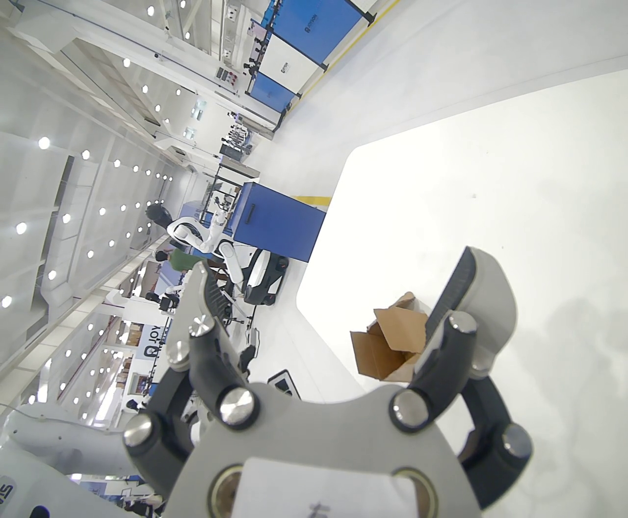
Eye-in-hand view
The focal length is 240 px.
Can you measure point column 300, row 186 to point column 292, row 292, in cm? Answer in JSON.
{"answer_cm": 148.9}

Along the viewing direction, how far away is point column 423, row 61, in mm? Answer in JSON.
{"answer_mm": 1791}

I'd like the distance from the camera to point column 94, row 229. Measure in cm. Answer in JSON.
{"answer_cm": 502.9}

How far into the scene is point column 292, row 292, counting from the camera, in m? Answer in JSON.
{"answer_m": 2.612}

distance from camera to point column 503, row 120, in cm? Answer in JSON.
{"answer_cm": 39.2}

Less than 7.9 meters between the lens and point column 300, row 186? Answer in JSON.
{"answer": true}

